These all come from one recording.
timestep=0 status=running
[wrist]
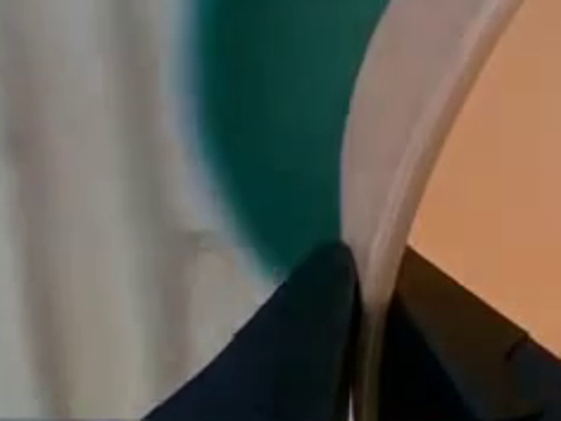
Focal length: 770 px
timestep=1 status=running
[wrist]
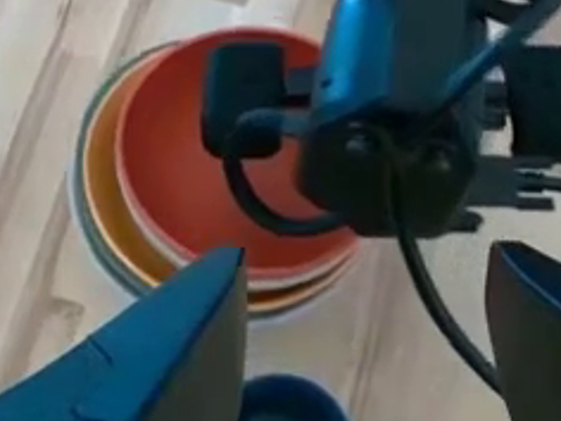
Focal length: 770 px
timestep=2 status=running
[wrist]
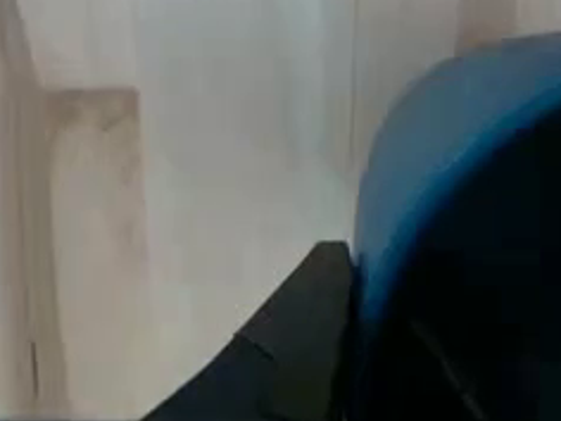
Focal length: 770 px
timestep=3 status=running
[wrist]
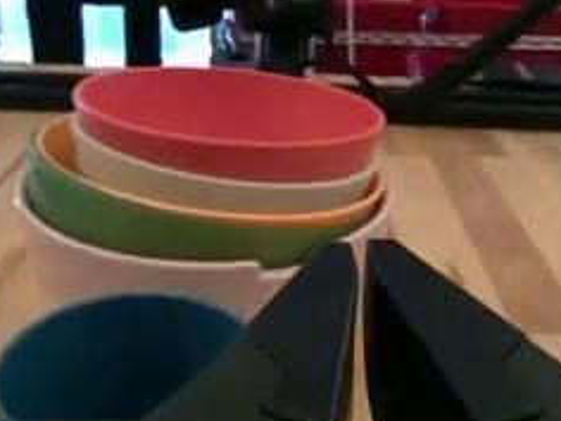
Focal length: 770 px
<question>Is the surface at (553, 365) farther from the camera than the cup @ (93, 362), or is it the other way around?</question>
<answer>Probably the cup @ (93, 362).</answer>
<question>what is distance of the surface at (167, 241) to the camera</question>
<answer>I'd estimate 30.3 cm.</answer>
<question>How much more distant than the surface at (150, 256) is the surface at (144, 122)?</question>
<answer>By about 9.0 cm.</answer>
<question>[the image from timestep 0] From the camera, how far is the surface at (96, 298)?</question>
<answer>The surface at (96, 298) sits about 30.0 cm away.</answer>
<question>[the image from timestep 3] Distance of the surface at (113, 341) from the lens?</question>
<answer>Maybe 25.6 cm.</answer>
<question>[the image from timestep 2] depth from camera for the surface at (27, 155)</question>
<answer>Looks like 18.8 cm.</answer>
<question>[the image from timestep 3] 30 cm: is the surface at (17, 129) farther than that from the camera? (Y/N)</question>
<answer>Y.</answer>
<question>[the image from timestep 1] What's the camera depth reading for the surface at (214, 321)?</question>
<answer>I'd say 8.2 cm.</answer>
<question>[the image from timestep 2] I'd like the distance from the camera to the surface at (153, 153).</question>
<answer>Maybe 18.7 cm.</answer>
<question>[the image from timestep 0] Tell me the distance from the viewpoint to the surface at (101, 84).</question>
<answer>Estimated at 27.3 cm.</answer>
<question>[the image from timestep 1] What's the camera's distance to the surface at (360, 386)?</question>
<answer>Around 50.8 cm.</answer>
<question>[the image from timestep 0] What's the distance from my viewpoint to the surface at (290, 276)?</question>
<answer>9.1 cm, roughly.</answer>
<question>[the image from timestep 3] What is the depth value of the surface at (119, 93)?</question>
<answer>I'd estimate 39.1 cm.</answer>
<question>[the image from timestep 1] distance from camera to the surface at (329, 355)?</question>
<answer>It's roughly 51.3 cm from the lens.</answer>
